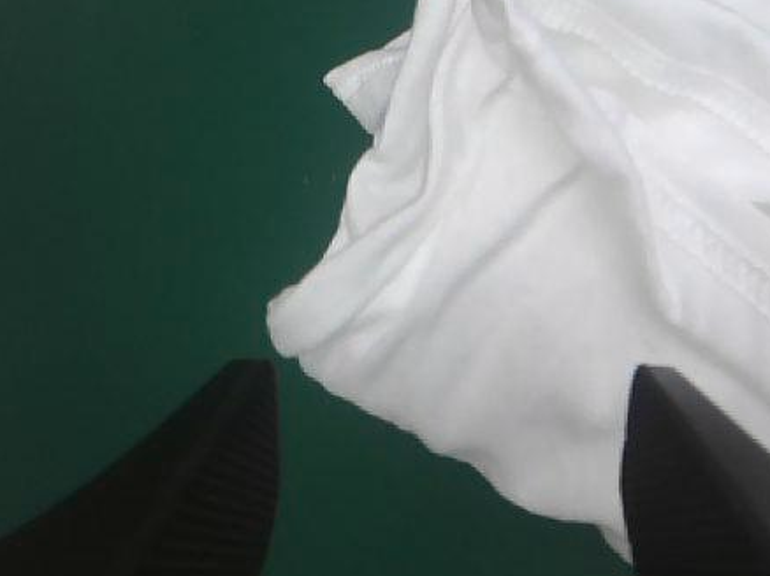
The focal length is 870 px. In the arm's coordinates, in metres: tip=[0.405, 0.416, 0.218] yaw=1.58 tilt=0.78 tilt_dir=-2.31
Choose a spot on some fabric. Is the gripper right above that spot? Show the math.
Fabric: at (702, 150)
Spot straight below the gripper: (724, 383)
Error right in the picture ≈ 0.002 m
Error up in the picture ≈ 0.057 m
Picture right, in the arm's axes = (cos(yaw), sin(yaw)) = (cos(1.58), sin(1.58)) = (-0.009, 1.000)
Picture up, in the arm's axes = (-sin(yaw), cos(yaw)) = (-1.000, -0.009)
Move = error right · picture right + error up · picture up = 0.002 · (-0.009, 1.000) + 0.057 · (-1.000, -0.009) = (-0.057, 0.001) m
New position = tip + move = (0.405, 0.416) + (-0.057, 0.001) = (0.348, 0.417) m
Length of the move = √((-0.057)² + 0.001²) = 0.057 m
Lined up (within 0.02 m)? 0.057 ≥ 0.02, so no
